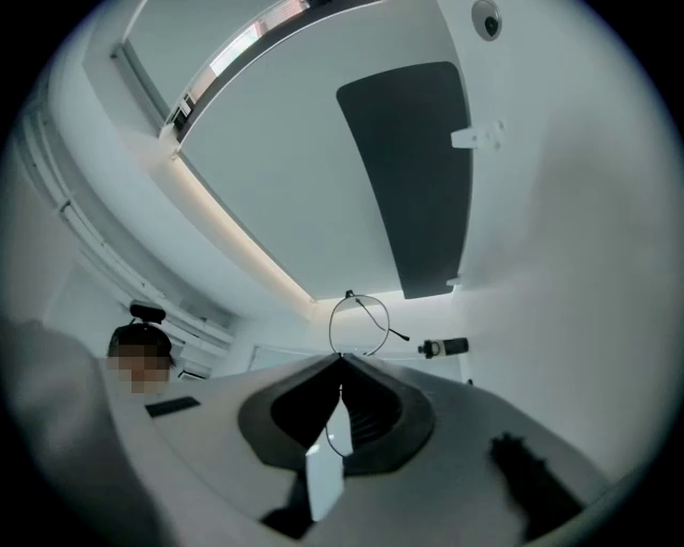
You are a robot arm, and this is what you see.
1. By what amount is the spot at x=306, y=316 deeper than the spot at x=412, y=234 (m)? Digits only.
0.750
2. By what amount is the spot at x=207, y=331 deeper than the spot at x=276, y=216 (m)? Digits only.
0.597
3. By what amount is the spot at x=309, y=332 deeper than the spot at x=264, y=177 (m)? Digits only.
0.658
